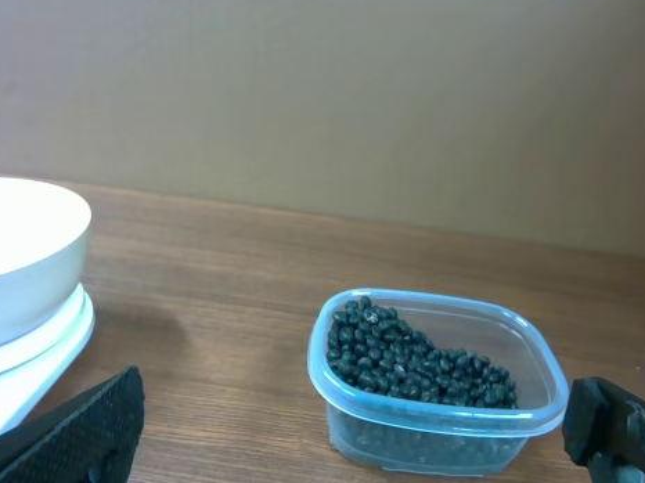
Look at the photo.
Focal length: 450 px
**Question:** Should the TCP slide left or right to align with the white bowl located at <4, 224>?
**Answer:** left

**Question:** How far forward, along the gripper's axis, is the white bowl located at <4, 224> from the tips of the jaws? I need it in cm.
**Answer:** about 25.3 centimeters

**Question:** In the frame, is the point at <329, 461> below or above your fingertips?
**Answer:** below

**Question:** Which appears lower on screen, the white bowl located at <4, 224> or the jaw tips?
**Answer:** the jaw tips

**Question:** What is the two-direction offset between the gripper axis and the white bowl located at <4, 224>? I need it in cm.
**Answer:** 28.9 centimeters left / 7.1 centimeters down

